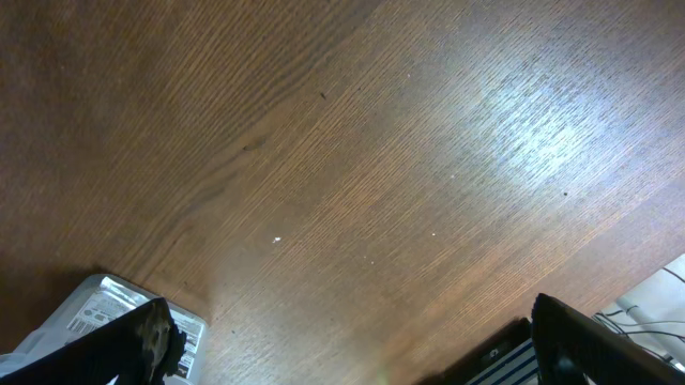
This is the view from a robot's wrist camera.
**The printed packet seen at [102, 311], relative to the gripper: left side or right side?**
Left.

**What distance separates the printed packet seen at [102, 311] from the camera?**
0.256 m.

